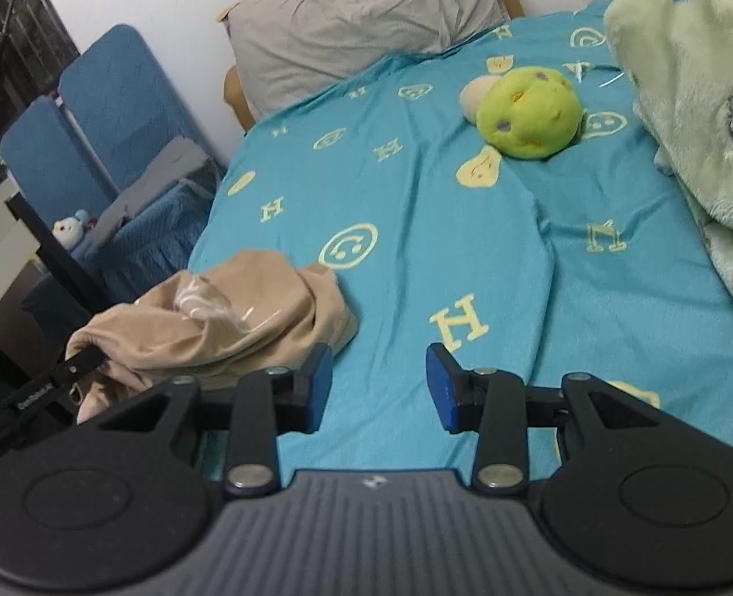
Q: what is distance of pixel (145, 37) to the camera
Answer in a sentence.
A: From the viewpoint of this photo, pixel (145, 37) is 101.3 cm away.
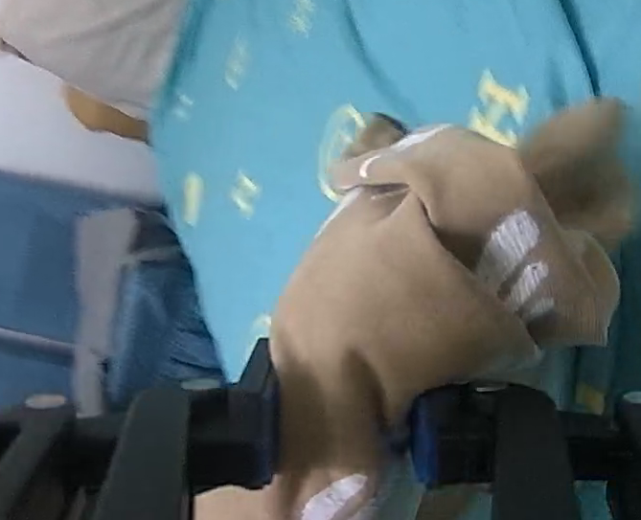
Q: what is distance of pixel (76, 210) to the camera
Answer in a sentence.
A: From the viewpoint of this photo, pixel (76, 210) is 144.4 cm away.
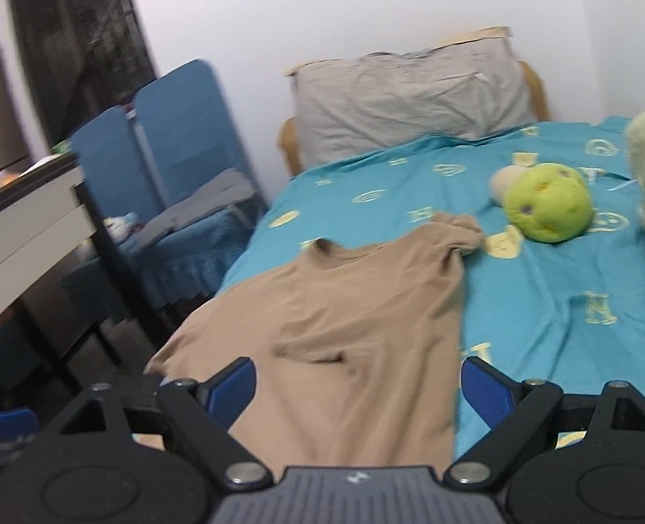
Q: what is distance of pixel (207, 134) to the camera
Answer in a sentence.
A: From the viewpoint of this photo, pixel (207, 134) is 131.4 cm away.
